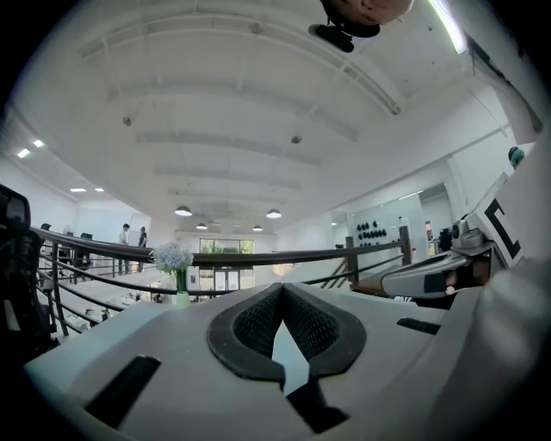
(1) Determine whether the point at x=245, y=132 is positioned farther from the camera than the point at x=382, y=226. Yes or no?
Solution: No
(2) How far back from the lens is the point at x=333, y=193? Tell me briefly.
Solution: Around 3.40 metres.
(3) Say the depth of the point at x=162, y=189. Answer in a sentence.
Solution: The camera is 3.79 metres from the point at x=162, y=189.
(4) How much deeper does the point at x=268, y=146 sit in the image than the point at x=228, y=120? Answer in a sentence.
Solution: It's 0.82 metres deeper.
